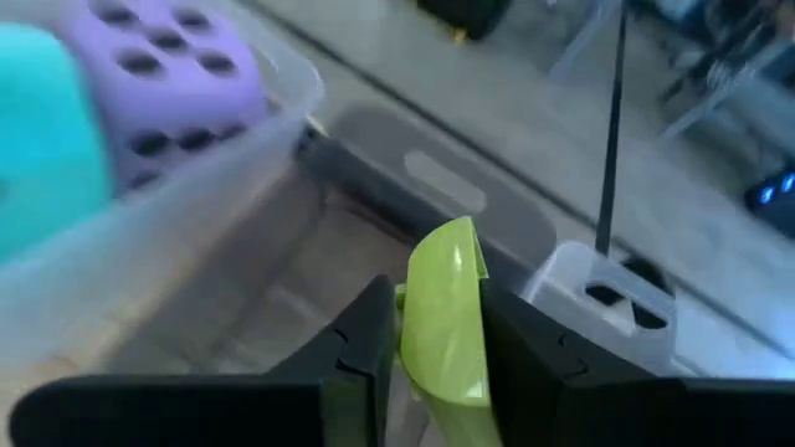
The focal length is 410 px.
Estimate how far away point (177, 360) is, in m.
0.194
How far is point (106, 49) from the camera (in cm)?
17.1
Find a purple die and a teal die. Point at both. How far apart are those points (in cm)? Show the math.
Purple die: pixel (163, 75), depth ~ 17.6 cm
Teal die: pixel (36, 142), depth ~ 13.8 cm
Gap across the image ~ 4.3 cm
Depth gap = 17.6 - 13.8 = 3.8 cm
Straight-line distance = sqrt(gap across the image**2 + depth gap**2) = sqrt(4.3**2 + 3.8**2) = 5.7 cm
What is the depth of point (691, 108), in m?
2.740
